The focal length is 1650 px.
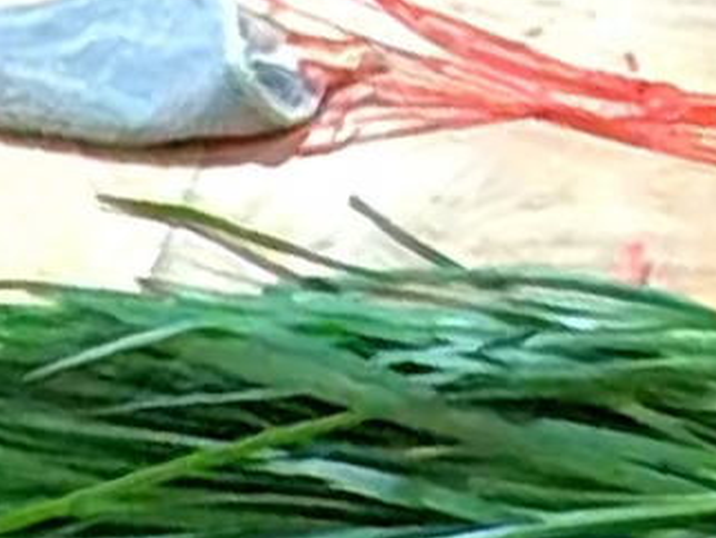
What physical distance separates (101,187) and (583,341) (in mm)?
285

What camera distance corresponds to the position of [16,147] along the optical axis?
0.80 meters

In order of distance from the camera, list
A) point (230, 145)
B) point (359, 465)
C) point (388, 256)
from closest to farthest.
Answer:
point (359, 465) → point (388, 256) → point (230, 145)

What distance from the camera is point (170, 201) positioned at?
29.53 inches

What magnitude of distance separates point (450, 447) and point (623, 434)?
0.06 m

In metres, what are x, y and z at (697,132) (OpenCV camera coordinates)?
(0.158, -0.064, 0.763)

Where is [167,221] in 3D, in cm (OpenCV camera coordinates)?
(-8.2, -2.1, 73.7)

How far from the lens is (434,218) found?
0.73 metres

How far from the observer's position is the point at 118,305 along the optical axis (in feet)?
2.03

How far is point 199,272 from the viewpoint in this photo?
71.3 cm

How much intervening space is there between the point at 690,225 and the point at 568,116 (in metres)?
0.10

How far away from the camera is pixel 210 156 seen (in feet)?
2.55

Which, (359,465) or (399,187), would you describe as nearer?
(359,465)

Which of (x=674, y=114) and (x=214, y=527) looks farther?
(x=674, y=114)

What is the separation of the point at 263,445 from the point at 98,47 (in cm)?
33.7

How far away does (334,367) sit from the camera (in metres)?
0.56

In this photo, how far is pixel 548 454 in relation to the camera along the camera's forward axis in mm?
534

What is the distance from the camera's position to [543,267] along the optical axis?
0.69 m

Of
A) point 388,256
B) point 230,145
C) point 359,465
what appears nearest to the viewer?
point 359,465

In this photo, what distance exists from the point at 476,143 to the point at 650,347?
0.743 feet

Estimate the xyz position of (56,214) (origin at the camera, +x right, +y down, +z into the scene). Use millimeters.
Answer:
(-135, -24, 769)

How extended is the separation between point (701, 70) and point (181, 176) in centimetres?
28.7
